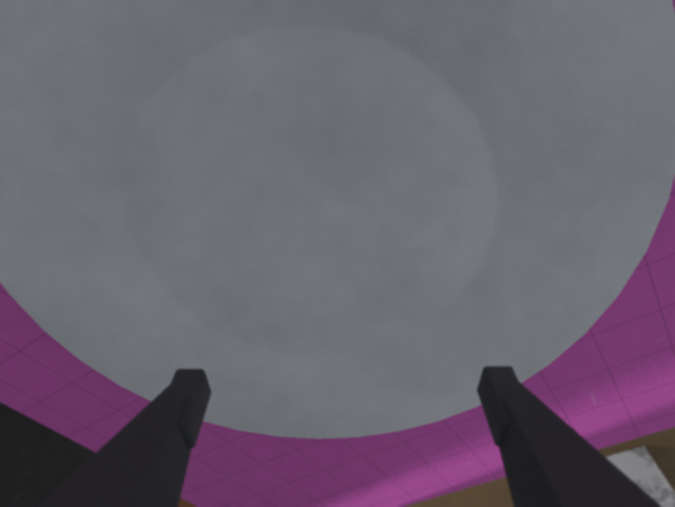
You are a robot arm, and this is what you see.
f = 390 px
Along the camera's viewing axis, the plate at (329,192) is 14.5 cm out.
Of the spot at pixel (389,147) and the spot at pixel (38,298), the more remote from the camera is the spot at pixel (38,298).
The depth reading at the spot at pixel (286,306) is 17.7 cm.
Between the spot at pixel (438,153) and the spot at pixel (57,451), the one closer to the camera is the spot at pixel (438,153).
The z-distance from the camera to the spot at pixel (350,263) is 16.3 cm.
